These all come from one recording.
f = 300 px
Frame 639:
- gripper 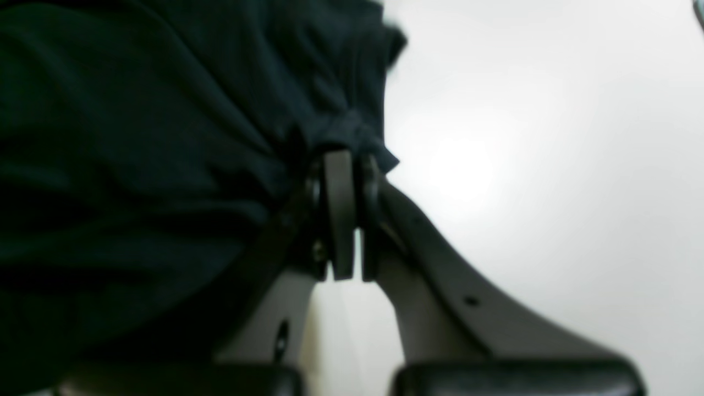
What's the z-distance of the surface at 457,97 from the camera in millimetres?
About 186 millimetres.
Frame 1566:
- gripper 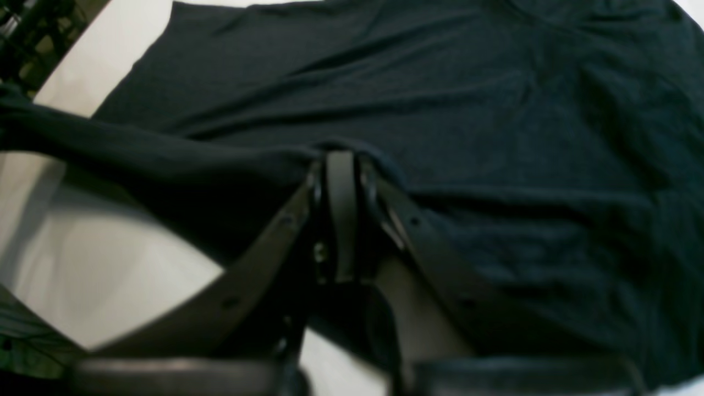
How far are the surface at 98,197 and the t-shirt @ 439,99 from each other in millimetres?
About 347 millimetres.
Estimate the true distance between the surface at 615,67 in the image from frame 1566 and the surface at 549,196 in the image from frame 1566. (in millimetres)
About 110 millimetres.
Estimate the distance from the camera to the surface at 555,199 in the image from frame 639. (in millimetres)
About 170 millimetres.
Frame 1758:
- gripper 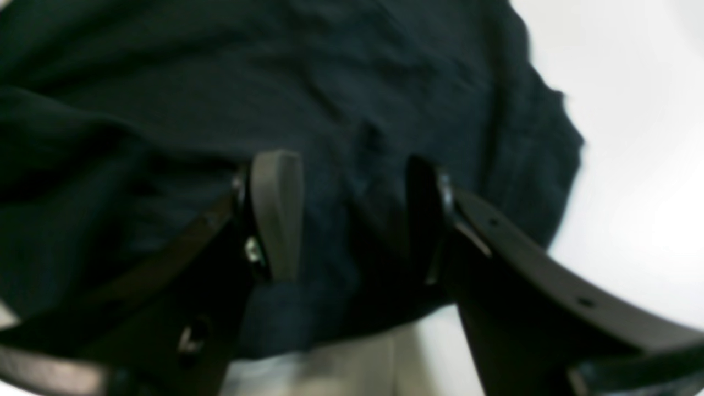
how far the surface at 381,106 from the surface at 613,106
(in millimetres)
About 96 millimetres.
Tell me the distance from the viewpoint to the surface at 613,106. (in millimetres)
About 124 millimetres.
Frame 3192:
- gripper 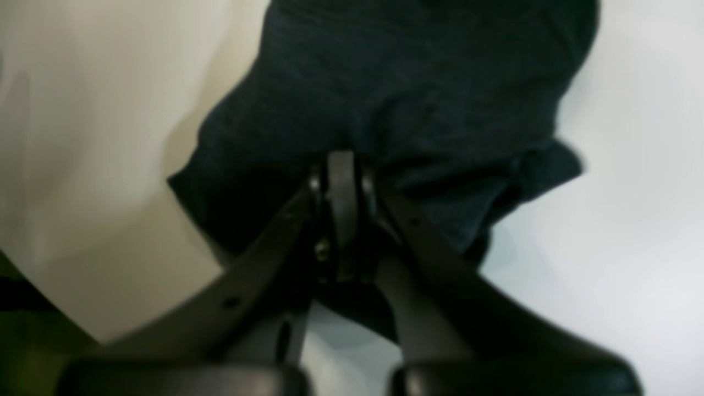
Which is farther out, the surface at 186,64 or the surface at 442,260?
The surface at 186,64.
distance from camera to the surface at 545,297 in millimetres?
About 145 millimetres.
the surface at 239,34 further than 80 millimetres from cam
Yes.
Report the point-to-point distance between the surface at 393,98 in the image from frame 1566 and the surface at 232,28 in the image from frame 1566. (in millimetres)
About 266 millimetres.
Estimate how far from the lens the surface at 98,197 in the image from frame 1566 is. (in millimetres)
About 310 millimetres.
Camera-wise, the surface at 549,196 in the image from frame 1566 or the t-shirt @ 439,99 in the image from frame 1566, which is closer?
The surface at 549,196 in the image from frame 1566.
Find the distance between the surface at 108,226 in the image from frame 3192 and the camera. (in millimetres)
About 167 millimetres.
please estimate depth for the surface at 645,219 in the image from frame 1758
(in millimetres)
About 110 millimetres.
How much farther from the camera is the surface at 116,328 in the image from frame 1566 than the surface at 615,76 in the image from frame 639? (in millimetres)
38 millimetres.
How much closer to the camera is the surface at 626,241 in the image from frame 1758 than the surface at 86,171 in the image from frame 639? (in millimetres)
42 millimetres.
